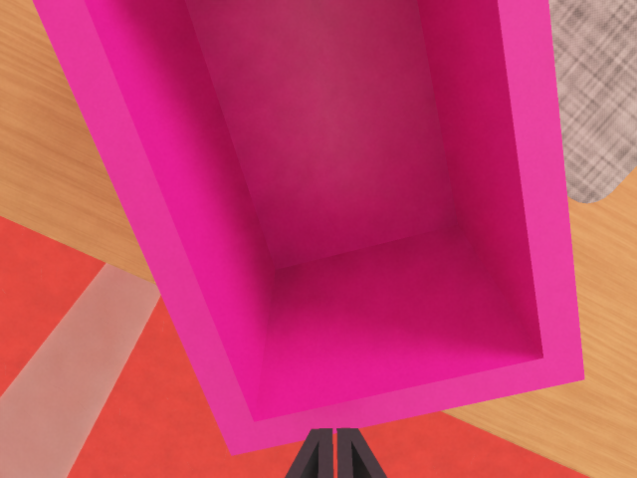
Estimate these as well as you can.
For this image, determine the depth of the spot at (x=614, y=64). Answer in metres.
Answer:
~0.162 m.
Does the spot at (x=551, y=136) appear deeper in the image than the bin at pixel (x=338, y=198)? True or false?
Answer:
False.
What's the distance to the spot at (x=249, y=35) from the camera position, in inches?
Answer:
~6.1 in.
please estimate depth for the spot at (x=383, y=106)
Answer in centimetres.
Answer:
~16.3 cm.
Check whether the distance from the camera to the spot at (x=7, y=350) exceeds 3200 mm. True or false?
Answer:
False.
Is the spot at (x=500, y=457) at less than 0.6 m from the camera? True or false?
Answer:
False.
